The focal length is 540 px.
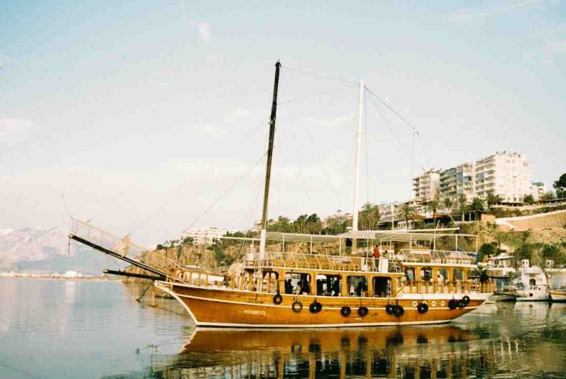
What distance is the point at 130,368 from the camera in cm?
1787

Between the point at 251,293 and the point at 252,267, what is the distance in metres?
2.08

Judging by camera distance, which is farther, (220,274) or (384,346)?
(220,274)

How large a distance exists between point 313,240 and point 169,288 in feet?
31.4

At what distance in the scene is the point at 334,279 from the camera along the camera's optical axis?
31199mm

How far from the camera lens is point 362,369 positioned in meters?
18.0

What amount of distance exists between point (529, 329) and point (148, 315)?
24.7 meters

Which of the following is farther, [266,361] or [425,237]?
[425,237]

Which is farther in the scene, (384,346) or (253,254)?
(253,254)

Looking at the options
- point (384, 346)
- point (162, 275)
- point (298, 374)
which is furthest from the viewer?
point (162, 275)

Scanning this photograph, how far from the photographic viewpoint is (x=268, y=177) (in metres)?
30.6

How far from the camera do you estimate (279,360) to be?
63.1 ft

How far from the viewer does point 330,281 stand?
1182 inches

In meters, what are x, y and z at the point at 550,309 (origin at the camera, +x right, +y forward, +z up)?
(24.24, 49.00, -10.94)

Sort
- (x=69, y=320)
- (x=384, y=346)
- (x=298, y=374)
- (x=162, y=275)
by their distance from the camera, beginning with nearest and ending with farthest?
(x=298, y=374) < (x=384, y=346) < (x=162, y=275) < (x=69, y=320)

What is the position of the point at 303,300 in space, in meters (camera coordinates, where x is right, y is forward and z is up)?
(1.02, 27.50, -5.66)

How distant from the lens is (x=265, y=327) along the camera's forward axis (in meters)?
27.1

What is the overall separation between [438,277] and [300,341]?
14.0 meters

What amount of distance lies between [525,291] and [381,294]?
38513 mm

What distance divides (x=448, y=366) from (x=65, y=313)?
31393 millimetres

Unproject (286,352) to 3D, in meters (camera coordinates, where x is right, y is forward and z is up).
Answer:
(0.13, 20.91, -6.32)

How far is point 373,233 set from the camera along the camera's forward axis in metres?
31.4

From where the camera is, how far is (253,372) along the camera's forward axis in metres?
17.2
